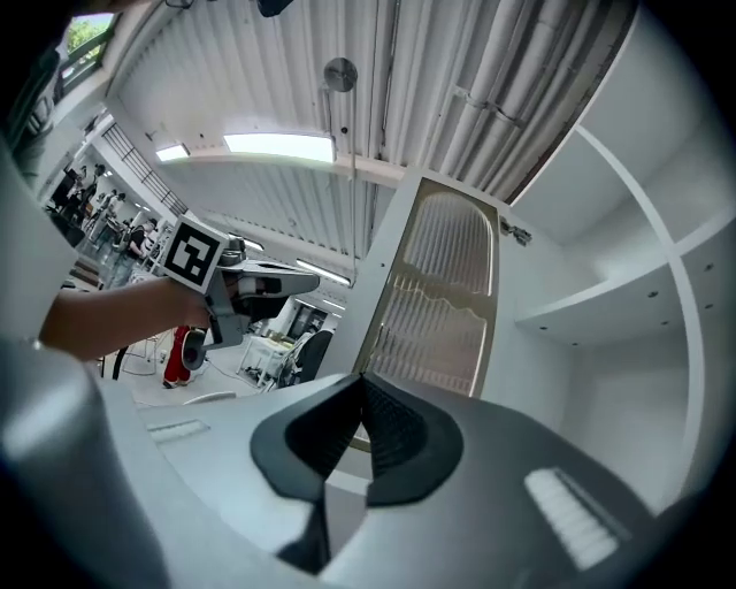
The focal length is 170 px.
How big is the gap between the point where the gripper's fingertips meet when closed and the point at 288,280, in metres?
0.150

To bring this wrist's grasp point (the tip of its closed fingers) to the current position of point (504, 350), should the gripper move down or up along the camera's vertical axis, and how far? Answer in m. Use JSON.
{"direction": "down", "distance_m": 0.061}

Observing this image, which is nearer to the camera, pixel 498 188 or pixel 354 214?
pixel 498 188

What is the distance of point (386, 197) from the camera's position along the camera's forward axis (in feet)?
5.684

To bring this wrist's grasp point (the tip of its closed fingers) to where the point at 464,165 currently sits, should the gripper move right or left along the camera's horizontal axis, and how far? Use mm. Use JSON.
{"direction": "right", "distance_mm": 752}

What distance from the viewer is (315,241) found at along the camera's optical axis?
3.202 m

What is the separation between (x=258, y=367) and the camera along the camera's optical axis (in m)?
2.939

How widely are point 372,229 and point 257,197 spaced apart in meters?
2.056

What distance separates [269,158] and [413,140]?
53.96 inches

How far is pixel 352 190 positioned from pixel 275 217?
206.8 centimetres

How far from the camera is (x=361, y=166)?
127.7cm

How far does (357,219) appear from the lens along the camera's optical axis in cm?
222.8

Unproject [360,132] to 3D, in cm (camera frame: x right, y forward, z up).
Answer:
(-3.9, 113.3, 128.0)

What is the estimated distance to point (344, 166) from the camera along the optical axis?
4.133ft

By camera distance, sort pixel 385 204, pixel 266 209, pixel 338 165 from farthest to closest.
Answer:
1. pixel 266 209
2. pixel 385 204
3. pixel 338 165

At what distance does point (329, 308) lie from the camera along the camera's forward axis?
404.0 cm

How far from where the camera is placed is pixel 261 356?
3013mm

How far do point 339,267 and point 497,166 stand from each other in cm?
305.5

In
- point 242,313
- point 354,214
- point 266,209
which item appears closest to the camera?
point 242,313

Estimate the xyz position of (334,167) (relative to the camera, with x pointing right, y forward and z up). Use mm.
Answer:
(-268, 1303, 1052)

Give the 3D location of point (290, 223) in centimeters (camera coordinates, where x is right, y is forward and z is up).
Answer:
(-137.6, 293.6, 121.1)

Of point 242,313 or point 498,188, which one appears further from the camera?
point 498,188

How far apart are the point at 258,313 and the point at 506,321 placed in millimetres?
430

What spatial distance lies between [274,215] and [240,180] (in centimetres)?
86.1

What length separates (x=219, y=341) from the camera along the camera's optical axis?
7.09 inches

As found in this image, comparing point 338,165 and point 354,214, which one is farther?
point 354,214

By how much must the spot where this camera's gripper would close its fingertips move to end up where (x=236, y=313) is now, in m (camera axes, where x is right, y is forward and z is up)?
(-0.151, 0.076, 0.024)
